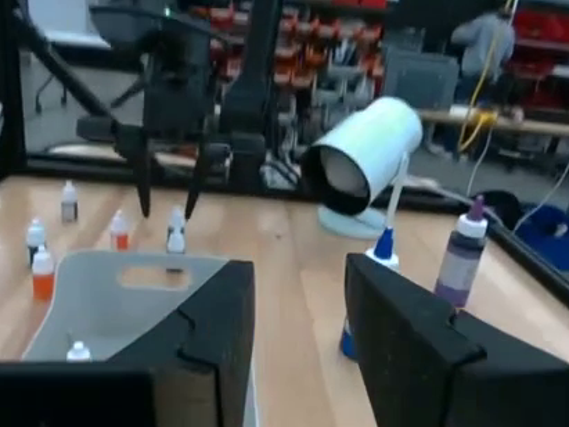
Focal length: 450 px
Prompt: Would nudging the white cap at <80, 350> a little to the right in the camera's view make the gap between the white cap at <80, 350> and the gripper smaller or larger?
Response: smaller

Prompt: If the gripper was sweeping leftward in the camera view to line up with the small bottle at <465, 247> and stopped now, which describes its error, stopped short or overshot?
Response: overshot

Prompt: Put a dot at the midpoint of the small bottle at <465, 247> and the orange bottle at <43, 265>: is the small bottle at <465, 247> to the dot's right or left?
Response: right

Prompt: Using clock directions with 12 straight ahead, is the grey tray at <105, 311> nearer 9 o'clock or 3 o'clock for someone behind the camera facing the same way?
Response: 9 o'clock

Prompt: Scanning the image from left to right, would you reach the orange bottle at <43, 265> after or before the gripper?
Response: before

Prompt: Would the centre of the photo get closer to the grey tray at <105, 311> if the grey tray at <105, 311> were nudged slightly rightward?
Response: yes

